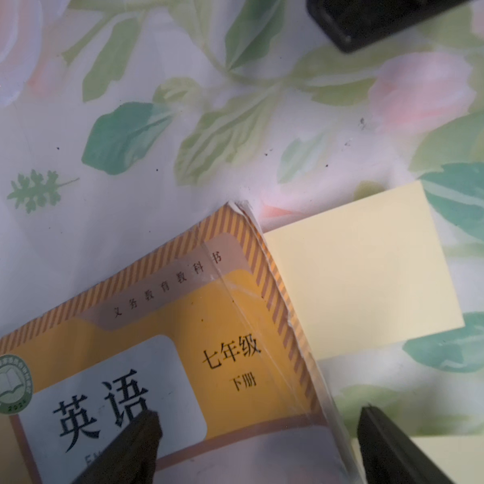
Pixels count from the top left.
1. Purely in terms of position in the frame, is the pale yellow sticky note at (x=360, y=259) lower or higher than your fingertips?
higher
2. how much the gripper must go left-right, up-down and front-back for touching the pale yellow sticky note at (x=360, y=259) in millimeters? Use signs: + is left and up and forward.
[-40, 37, 34]
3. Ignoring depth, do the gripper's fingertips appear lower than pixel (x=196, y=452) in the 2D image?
no
